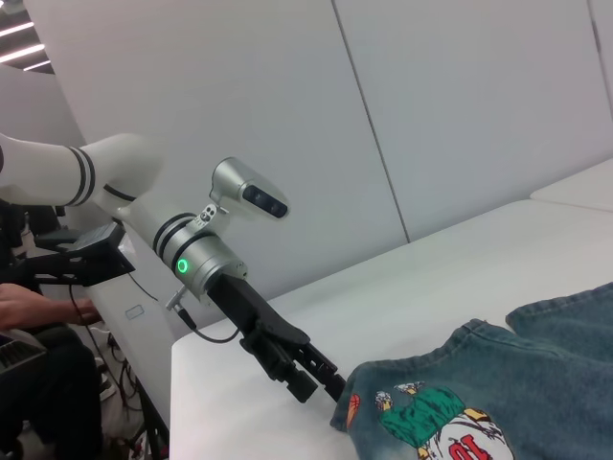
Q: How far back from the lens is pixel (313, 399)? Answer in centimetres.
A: about 54.3 cm
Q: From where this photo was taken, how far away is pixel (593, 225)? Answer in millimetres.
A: about 716 mm
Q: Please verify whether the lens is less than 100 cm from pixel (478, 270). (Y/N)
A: Y
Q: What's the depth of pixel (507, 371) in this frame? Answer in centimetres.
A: about 44.2 cm
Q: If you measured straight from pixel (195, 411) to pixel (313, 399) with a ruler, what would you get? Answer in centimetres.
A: about 14.0 cm
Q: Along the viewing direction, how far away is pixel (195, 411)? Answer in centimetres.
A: about 60.4 cm
